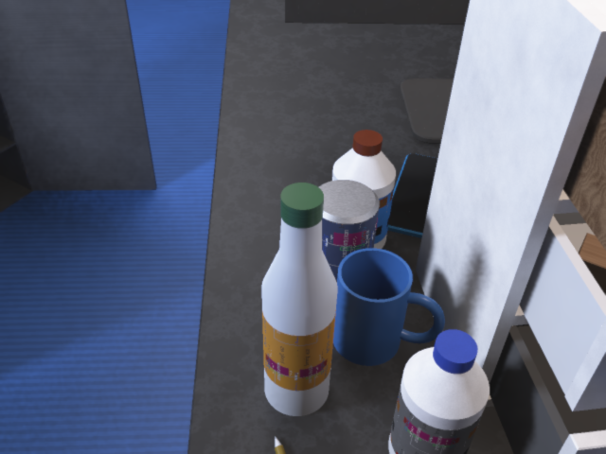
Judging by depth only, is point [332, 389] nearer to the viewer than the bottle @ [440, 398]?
No
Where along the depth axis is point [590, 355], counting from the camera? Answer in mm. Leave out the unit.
406
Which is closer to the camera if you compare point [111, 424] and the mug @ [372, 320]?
mug @ [372, 320]
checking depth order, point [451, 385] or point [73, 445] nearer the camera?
point [451, 385]
